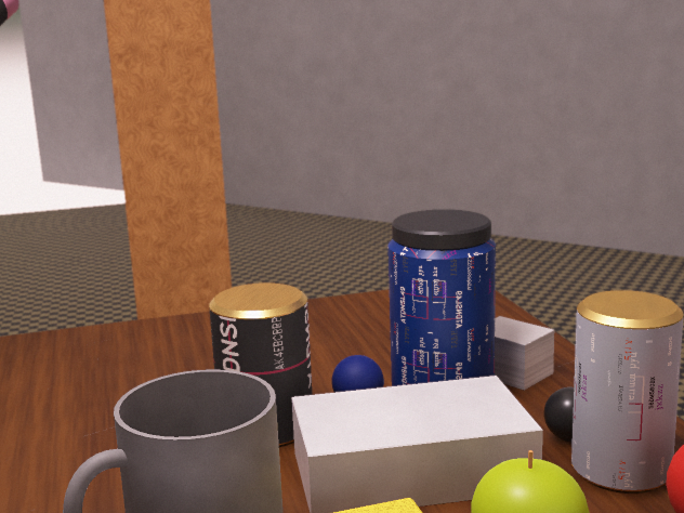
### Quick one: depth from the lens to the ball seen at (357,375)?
Depth: 711 millimeters.

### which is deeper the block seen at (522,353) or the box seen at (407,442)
The block, I'd say.

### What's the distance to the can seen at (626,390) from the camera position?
571 millimeters or so.

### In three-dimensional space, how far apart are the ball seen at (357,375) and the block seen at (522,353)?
The distance is about 142 millimeters.

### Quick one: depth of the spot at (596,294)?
Approximately 609 millimeters.

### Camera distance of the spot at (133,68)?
It's roughly 1748 millimeters from the lens.

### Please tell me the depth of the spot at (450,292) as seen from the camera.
Estimated at 683 millimeters.

